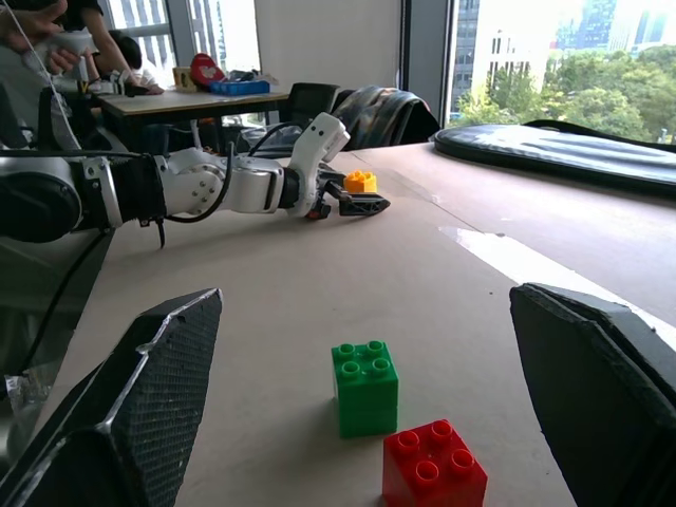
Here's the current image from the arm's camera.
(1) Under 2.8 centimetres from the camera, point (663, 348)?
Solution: No
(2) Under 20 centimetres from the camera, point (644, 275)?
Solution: No
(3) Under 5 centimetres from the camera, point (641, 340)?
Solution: No
